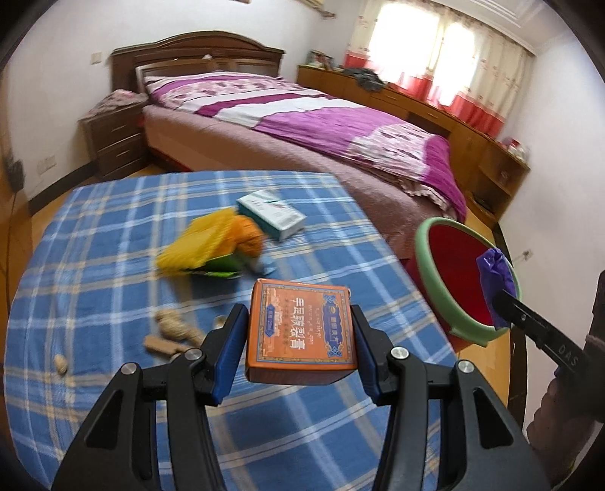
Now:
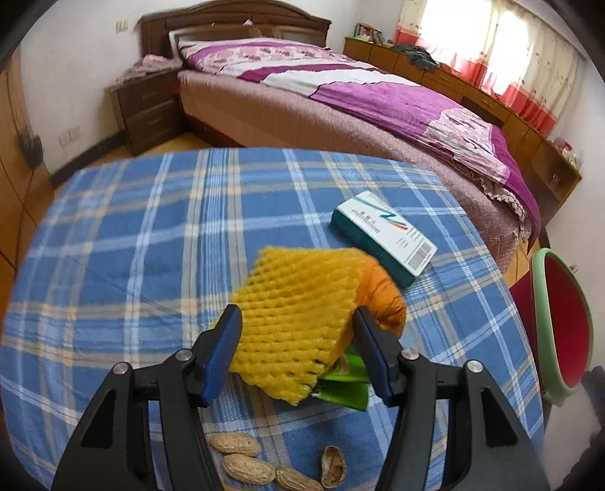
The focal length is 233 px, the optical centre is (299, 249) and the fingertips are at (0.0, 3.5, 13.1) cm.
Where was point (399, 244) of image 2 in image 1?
[275, 215]
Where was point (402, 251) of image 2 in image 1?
[276, 218]
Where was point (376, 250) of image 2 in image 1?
[258, 220]
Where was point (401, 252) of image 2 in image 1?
[275, 219]
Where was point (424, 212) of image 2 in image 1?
[312, 201]
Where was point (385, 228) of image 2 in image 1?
[267, 208]
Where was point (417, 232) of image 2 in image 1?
[292, 209]
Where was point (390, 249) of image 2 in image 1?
[268, 218]
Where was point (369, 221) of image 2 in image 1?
[257, 204]
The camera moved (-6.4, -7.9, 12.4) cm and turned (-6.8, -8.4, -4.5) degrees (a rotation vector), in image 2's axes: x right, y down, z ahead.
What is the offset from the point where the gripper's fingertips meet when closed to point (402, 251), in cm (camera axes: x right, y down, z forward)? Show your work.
Match in image 1: (276, 218)
Lens distortion: too large to triangulate
Estimated depth ≈ 17.4 cm
Right of the camera ≈ 8.2 cm
Down from the camera ≈ 0.1 cm
Offset = (right, down, depth) − fingertips = (8.2, 0.1, 17.4) − (0.0, 3.5, 13.1) = (8.2, -3.4, 4.3) cm
Between the fingers? no
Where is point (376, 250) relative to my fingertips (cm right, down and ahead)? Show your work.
Match in image 1: (258, 220)
Lens distortion: small
Without the rotation = (258, 220) rotated by (6.8, 8.4, 4.5) degrees = (296, 190)
Parallax in x = 296 − 376 = -80 px
Pixels from centre = 296 − 299 = -3 px
Depth = (focal length × move right − pixels from centre × move ahead) ÷ parallax = (233 × (-6.4) − (-3) × 12.4) ÷ (-80) = (-1491.2 − (-37.2)) ÷ (-80) = -1454 ÷ (-80) = 18.2 cm
Right of the camera ≈ 6.2 cm
Down from the camera ≈ 0.1 cm
Offset = (right, down, depth) − fingertips = (6.2, 0.1, 18.2) − (0.0, 3.5, 13.1) = (6.2, -3.4, 5.1) cm
Between the fingers? no
